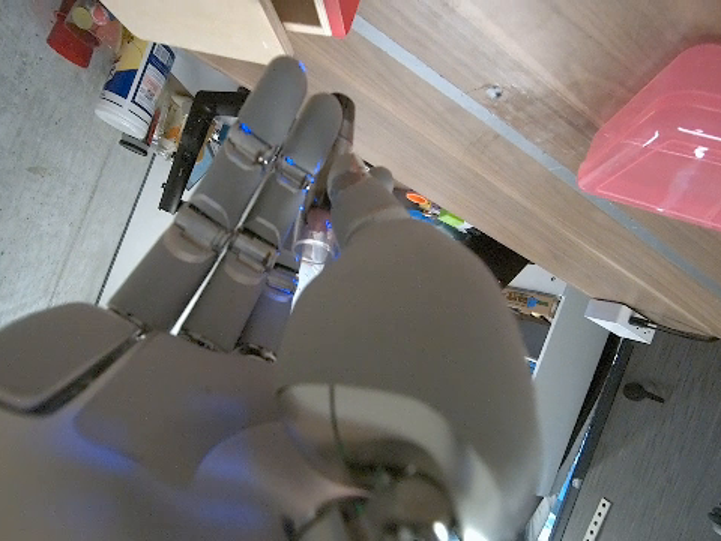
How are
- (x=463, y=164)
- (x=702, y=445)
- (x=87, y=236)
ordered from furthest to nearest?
(x=702, y=445) → (x=87, y=236) → (x=463, y=164)

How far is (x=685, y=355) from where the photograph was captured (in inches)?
70.86

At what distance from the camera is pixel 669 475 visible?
171.4cm

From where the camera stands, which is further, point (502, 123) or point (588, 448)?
point (588, 448)

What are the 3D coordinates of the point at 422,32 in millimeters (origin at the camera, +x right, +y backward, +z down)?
(52, -308, -193)

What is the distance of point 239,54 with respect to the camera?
0.224 metres

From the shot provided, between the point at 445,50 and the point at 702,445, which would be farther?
the point at 702,445

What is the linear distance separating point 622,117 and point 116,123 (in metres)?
0.876

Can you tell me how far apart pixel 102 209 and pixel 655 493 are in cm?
282.2

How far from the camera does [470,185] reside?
0.556m

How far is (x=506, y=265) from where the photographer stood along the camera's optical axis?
922 mm

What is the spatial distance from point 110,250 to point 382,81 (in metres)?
2.006

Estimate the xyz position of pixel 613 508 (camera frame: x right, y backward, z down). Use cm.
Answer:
(123.3, -182.5, 109.5)

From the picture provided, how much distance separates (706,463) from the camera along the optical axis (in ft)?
5.378

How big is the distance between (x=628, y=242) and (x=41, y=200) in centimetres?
134.6

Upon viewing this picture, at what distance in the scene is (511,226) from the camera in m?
0.650

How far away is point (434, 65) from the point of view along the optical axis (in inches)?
13.38
